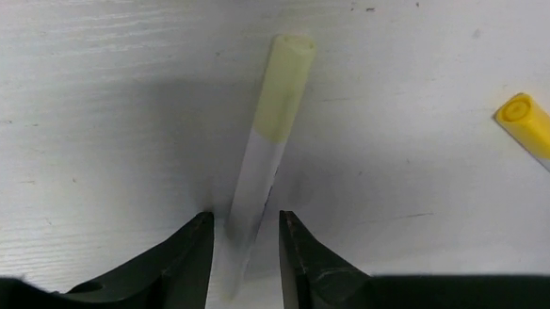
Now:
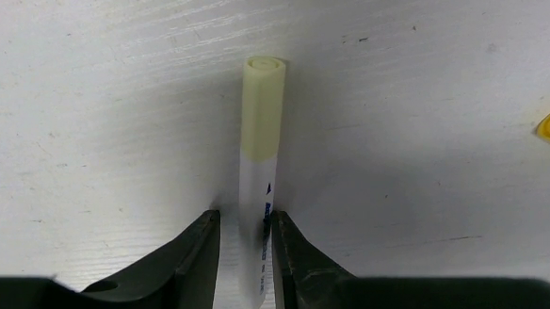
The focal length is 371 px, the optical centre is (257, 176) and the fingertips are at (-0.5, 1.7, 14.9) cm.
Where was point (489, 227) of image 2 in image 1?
[444, 205]
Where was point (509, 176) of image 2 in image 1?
[468, 157]
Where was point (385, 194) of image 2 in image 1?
[359, 170]
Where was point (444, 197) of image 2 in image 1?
[410, 175]
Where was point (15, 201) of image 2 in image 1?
out of view
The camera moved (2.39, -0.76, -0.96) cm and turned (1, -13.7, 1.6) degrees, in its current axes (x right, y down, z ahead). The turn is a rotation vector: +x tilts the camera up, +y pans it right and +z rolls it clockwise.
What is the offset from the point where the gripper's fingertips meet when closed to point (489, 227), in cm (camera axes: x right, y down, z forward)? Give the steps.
In image 1: (444, 205)
Lens distortion: small
Without the rotation = (444, 205) rotated by (-1, 13.7, -1.6) degrees = (575, 210)
Shift in x = 575 - 489 = 86 px
Pixels from centre = 575 - 257 = 318 px
Depth = (focal length × move right - pixels from centre × move ahead) / shift = (371 × 2.39 - 318 × (-0.96)) / 86 = (886.69 - (-305.28)) / 86 = 1191.97 / 86 = 13.9 cm
Right of the camera = (x - centre x) × depth / focal length = (489 - 257) × 13.9 / 371 = 8.7 cm
Down from the camera = (y - centre y) × depth / focal length = (227 - 176) × 13.9 / 371 = 1.9 cm
Offset = (right, down, depth) - fingertips = (8.7, 1.9, 13.9) - (-0.5, 1.7, 14.9) = (9.2, 0.2, -1.0) cm
Between the fingers? no
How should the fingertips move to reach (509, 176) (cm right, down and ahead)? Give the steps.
In image 1: (468, 157)
Lens distortion: small
Without the rotation = (468, 157) rotated by (-1, 13.7, -1.6) degrees = (606, 152)
Shift in x = 606 - 509 = 97 px
Pixels from centre = 606 - 257 = 349 px
Depth = (focal length × move right - pixels from centre × move ahead) / shift = (371 × 2.39 - 349 × (-0.96)) / 97 = (886.69 - (-335.04)) / 97 = 1221.73 / 97 = 12.6 cm
Right of the camera = (x - centre x) × depth / focal length = (509 - 257) × 12.6 / 371 = 8.6 cm
Down from the camera = (y - centre y) × depth / focal length = (176 - 176) × 12.6 / 371 = 0.0 cm
Offset = (right, down, depth) - fingertips = (8.6, 0.0, 12.6) - (-0.5, 1.7, 14.9) = (9.1, -1.7, -2.3) cm
Between the fingers? no
